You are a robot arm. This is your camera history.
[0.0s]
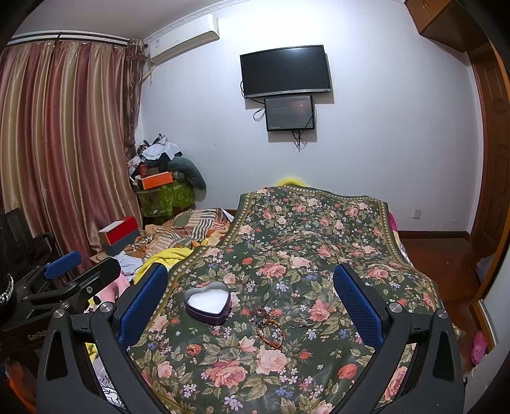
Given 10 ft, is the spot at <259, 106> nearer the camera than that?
yes

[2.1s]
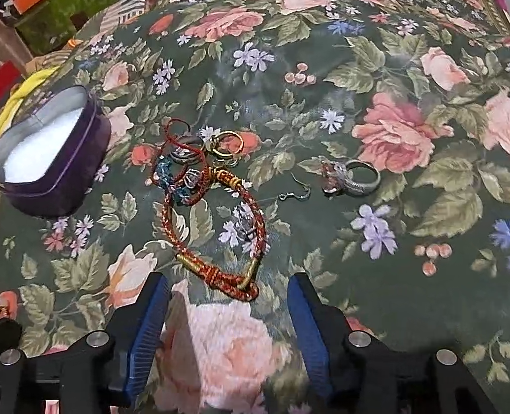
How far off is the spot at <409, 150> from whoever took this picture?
0.5 ft

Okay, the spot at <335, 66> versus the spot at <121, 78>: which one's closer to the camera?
the spot at <335, 66>

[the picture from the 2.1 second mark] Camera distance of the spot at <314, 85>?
0.6 ft

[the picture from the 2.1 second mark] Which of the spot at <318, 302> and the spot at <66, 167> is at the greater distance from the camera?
the spot at <66, 167>

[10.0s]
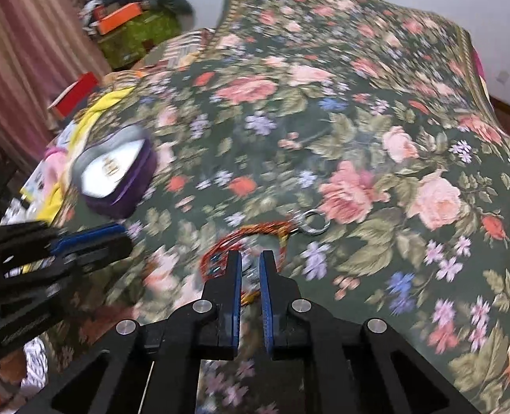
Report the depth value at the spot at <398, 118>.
0.6 ft

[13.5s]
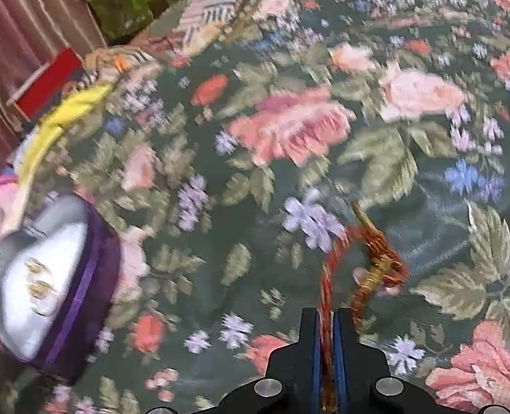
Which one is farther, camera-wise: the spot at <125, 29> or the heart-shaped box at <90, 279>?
the spot at <125, 29>

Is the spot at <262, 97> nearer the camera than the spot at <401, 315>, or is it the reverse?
the spot at <401, 315>

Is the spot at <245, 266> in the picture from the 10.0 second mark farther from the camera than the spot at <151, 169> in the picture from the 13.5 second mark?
no

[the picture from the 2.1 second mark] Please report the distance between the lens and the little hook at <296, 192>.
0.5 ft

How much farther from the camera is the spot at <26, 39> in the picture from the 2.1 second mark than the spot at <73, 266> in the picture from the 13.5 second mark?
3.2 ft

